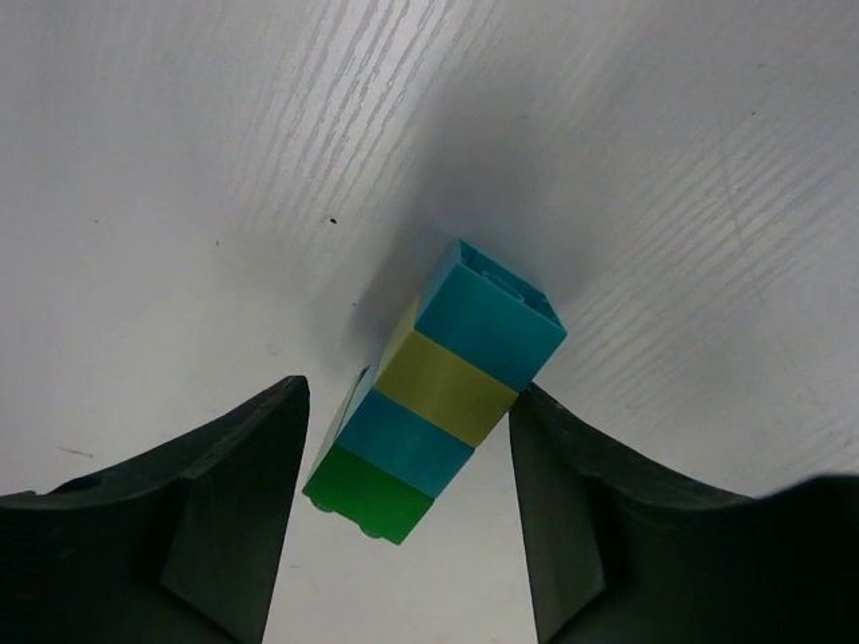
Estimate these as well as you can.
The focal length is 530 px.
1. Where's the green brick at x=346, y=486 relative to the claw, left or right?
left
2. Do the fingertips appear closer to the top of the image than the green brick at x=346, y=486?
yes
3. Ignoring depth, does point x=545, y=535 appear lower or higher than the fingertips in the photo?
lower
